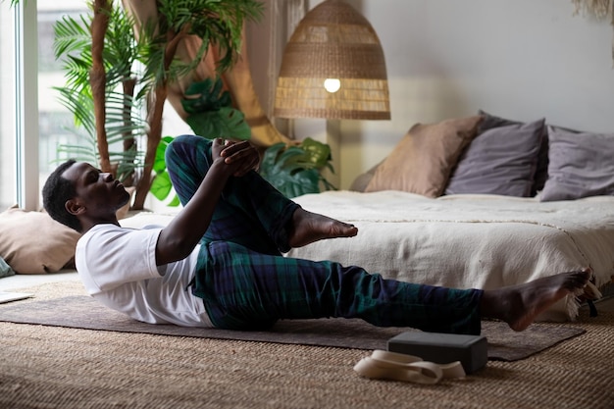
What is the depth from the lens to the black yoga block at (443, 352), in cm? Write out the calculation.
Edge pixels: (387, 348), (487, 355)
Actual span across the view ≈ 23.4 cm
Apparent span = sqrt((487 - 387)^2 + (355 - 348)^2) = 100 px
Focal length ≈ 980 px
Distance from the camera = focal length * actual span / apparent span = 980 * 23.4 / 100 = 229.3 cm
